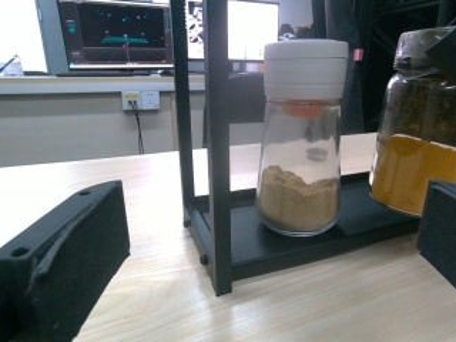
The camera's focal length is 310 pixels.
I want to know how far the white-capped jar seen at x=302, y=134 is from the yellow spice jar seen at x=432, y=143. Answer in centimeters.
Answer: approximately 9.3 centimeters
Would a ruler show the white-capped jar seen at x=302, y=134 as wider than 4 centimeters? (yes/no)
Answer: yes
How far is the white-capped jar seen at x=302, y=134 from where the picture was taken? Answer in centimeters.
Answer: approximately 25.1 centimeters
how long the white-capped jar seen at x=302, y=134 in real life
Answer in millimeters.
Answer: approximately 155 millimeters
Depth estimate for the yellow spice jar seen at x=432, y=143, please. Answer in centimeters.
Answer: approximately 22.0 centimeters
